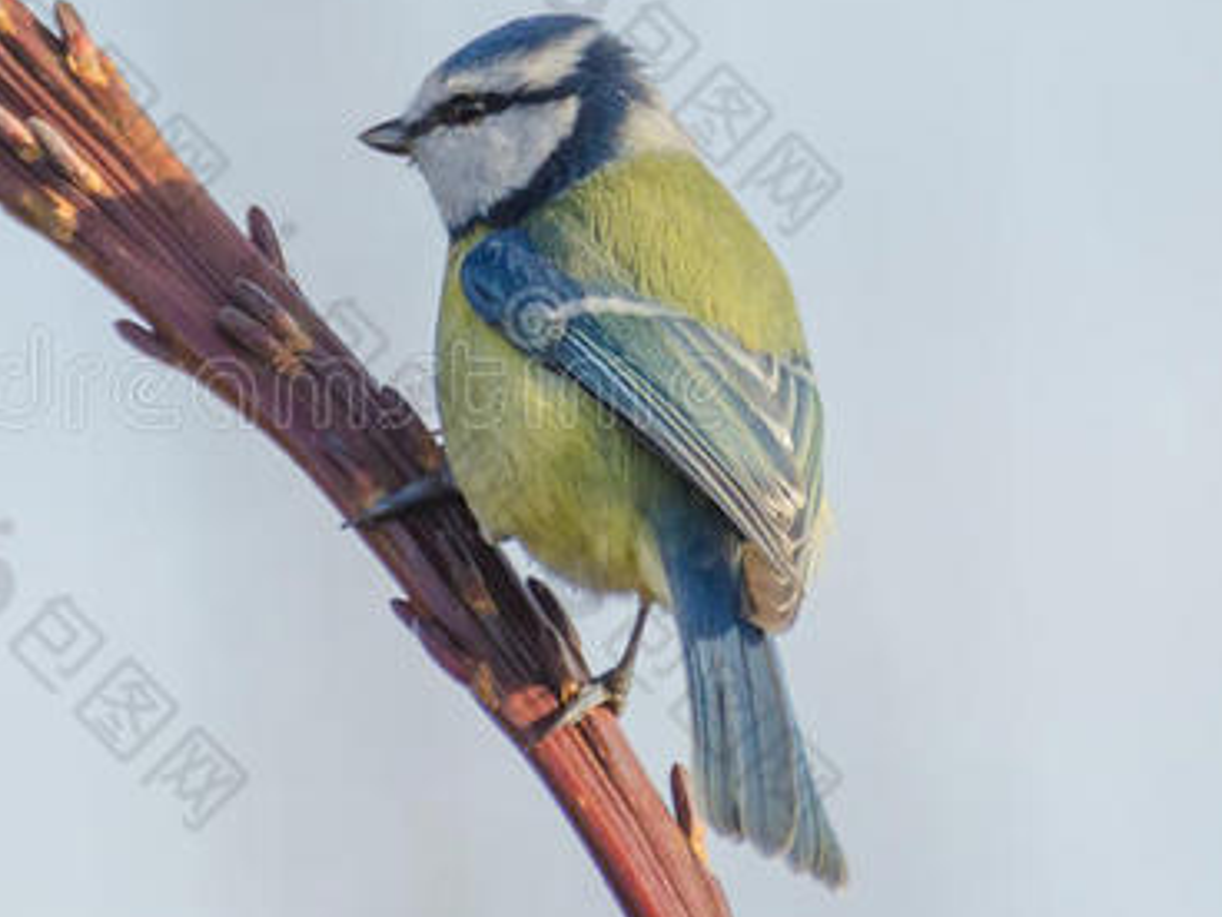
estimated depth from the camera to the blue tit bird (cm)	32.2
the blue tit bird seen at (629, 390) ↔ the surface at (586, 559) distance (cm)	2.0
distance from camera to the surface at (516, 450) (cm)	31.8
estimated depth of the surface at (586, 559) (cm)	32.3
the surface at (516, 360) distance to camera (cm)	33.0
